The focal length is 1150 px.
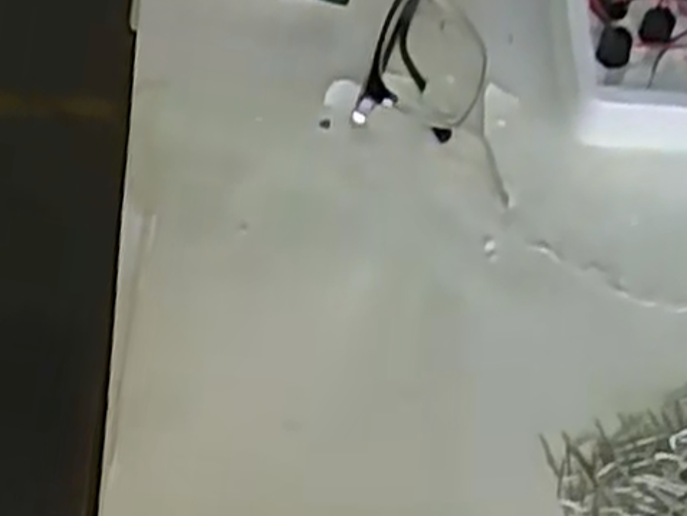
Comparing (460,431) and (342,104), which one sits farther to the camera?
(342,104)

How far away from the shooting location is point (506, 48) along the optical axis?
17.45 inches

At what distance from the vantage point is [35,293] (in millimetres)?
1184

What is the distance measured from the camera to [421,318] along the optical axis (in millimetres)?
362

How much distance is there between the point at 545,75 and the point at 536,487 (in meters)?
0.167

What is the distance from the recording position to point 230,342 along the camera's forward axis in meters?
0.347

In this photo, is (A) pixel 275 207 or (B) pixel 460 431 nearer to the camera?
(B) pixel 460 431

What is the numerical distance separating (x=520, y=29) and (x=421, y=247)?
11.6 centimetres

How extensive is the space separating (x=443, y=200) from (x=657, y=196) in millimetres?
75

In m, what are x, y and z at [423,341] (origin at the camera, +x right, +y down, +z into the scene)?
(0.025, 0.026, 0.358)

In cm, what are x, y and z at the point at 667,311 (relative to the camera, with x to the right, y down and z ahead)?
(10.6, 1.8, 37.5)

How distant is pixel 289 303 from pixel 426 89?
10.2 cm

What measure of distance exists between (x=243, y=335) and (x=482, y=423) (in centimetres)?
7.7

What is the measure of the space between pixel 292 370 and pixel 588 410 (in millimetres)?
91

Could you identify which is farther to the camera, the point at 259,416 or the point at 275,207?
the point at 275,207

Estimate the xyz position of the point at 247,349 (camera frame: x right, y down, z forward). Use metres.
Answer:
(-0.029, 0.028, 0.348)

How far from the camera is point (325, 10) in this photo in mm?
410

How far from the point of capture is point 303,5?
41.0cm

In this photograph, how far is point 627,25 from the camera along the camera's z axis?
42.2 centimetres

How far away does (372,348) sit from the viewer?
0.350 m

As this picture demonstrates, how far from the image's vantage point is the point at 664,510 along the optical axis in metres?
0.325
